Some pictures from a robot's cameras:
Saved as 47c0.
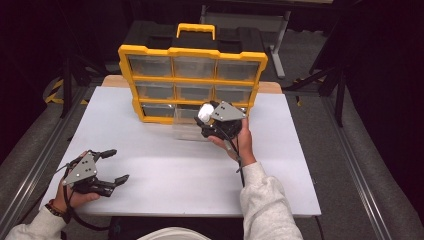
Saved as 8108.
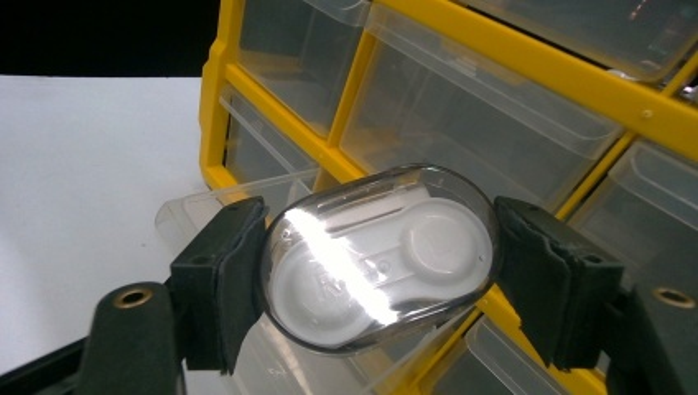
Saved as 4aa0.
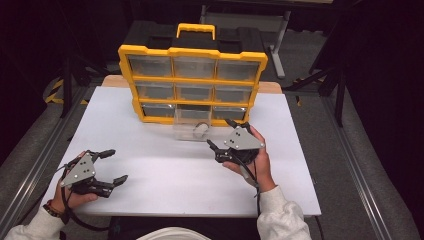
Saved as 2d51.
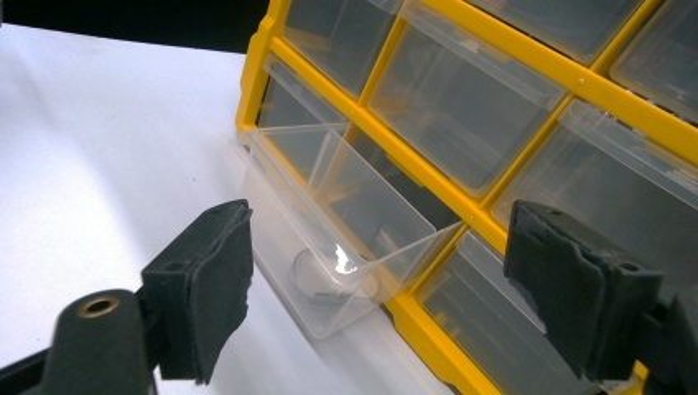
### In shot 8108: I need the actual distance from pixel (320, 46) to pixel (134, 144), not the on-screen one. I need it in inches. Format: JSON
{"answer_in": 9.6}

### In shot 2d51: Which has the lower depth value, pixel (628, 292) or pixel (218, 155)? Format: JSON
{"answer": "pixel (628, 292)"}

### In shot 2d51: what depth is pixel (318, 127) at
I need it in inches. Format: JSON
{"answer_in": 10.5}

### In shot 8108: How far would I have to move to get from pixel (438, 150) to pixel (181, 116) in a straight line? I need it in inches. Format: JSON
{"answer_in": 13.7}

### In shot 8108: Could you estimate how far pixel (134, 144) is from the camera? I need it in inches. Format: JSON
{"answer_in": 13.8}

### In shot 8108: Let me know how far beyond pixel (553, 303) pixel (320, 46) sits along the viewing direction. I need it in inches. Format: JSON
{"answer_in": 5.4}

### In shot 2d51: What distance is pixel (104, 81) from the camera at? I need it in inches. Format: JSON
{"answer_in": 14.9}

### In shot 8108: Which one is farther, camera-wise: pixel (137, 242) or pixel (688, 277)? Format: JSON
{"answer": "pixel (137, 242)"}

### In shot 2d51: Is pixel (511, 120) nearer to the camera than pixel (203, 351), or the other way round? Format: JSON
{"answer": "pixel (203, 351)"}

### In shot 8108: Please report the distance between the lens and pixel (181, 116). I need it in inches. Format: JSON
{"answer_in": 16.4}

